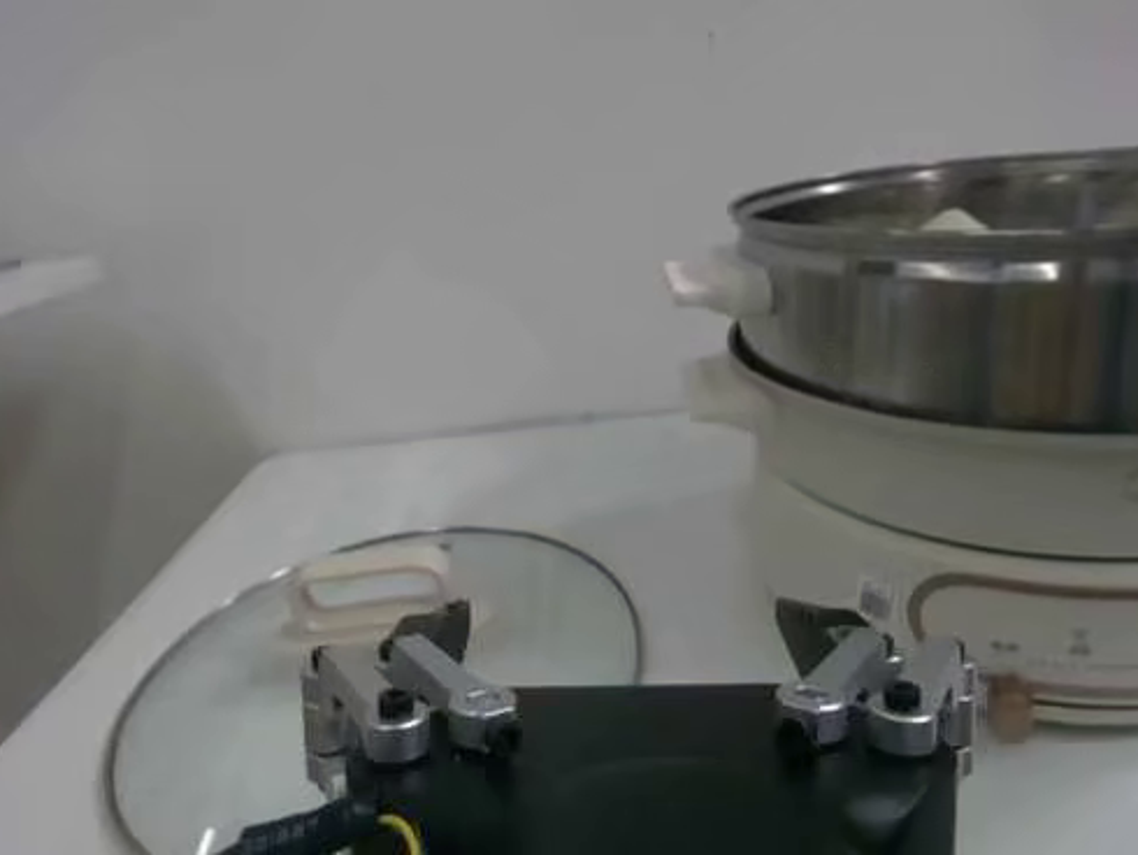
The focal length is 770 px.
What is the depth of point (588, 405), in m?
0.729
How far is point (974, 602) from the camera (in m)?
0.319
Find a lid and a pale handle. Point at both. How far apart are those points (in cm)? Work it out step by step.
Lid: pixel (203, 765), depth ≈ 37.0 cm
Pale handle: pixel (721, 284), depth ≈ 36.0 cm
Difference in the image plane ≈ 34.2 cm
Depth difference = 37.0 - 36.0 = 1.0 cm
Total distance = √(difference in the image plane² + depth difference²) = √(34.2² + 1.0²) = 34.2 cm
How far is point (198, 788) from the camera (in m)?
0.356
